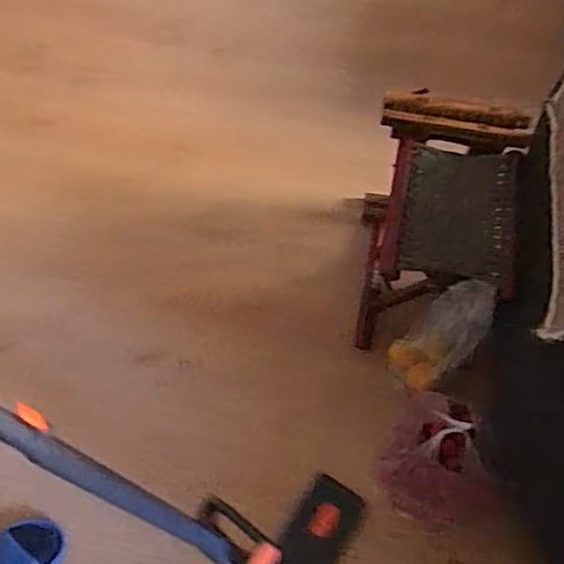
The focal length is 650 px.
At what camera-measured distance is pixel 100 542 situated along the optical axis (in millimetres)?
1154

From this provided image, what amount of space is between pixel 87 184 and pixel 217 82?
453 mm

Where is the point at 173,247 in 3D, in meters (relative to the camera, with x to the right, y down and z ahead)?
(-0.244, -0.077, 1.458)

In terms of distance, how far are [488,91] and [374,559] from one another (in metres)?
1.253

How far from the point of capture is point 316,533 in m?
1.161

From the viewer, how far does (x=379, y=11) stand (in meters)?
1.857

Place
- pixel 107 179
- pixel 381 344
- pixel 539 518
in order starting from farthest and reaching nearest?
pixel 107 179
pixel 381 344
pixel 539 518

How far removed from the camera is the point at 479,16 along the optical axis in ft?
6.149

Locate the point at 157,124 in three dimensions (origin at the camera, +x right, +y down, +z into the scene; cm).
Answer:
(-31.5, -39.9, 164.0)

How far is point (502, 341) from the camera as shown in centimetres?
118.8

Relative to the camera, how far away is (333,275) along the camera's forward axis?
1451 mm

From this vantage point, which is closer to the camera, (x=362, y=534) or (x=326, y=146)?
(x=362, y=534)

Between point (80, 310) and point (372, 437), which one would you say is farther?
point (80, 310)

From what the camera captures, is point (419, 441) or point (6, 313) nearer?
point (419, 441)

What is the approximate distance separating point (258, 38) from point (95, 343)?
96.5 cm

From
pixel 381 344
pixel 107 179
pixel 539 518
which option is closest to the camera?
pixel 539 518

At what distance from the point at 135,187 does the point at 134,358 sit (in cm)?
42.8

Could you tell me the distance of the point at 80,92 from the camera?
164.4 centimetres

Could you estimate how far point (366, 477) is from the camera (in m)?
1.198

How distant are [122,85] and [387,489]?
1181 millimetres

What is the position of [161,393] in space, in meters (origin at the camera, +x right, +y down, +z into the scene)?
(-0.242, 0.224, 1.297)

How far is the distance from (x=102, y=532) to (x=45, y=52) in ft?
3.956

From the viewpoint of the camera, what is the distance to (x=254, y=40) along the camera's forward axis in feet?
5.858
